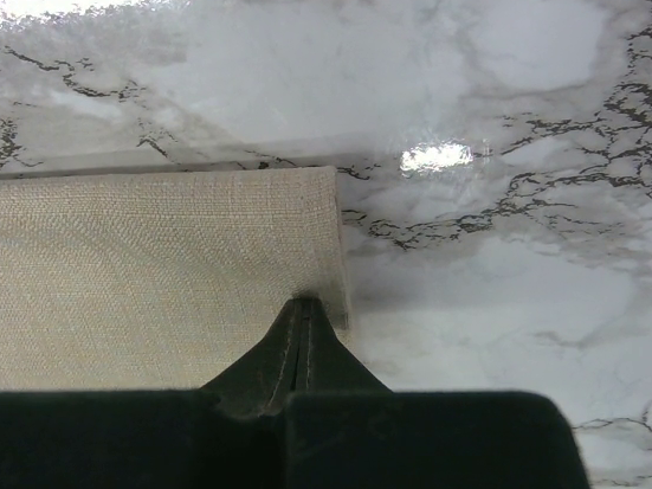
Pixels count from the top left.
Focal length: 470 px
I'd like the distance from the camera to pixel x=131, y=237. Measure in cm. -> 13.5 centimeters
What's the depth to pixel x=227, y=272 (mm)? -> 142 millimeters
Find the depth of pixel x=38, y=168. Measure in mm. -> 132 millimeters
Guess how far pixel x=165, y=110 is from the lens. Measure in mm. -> 123 millimeters
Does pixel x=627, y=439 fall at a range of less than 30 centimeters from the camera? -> yep
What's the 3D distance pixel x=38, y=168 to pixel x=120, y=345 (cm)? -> 6.6 centimeters
